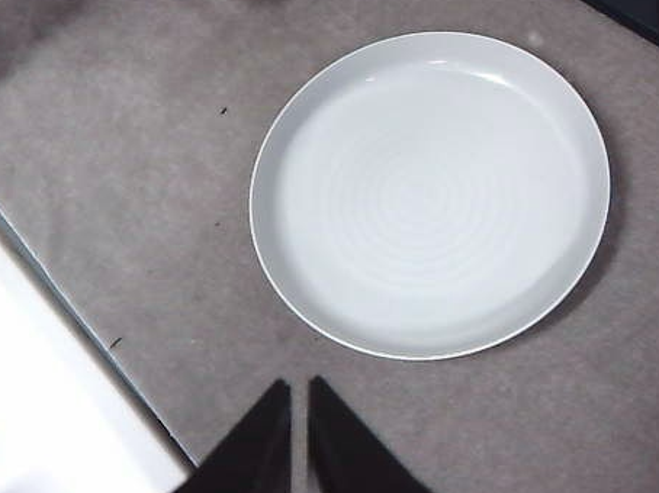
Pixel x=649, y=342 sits 12 in from the camera.
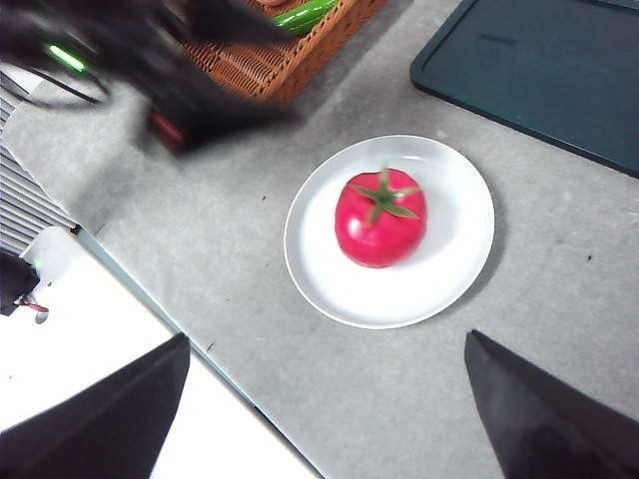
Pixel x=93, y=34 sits 9 in from the camera.
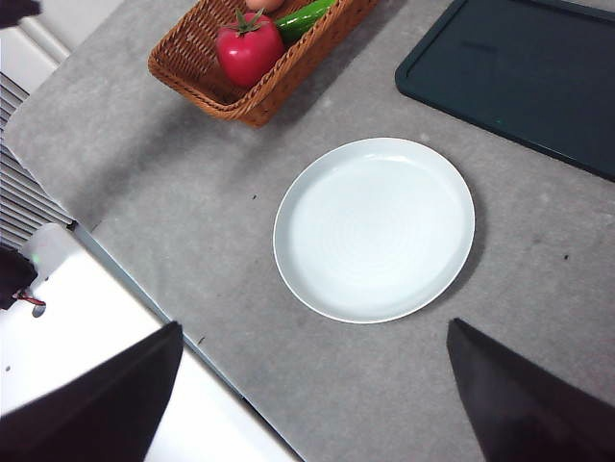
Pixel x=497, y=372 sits 4 in from the camera.
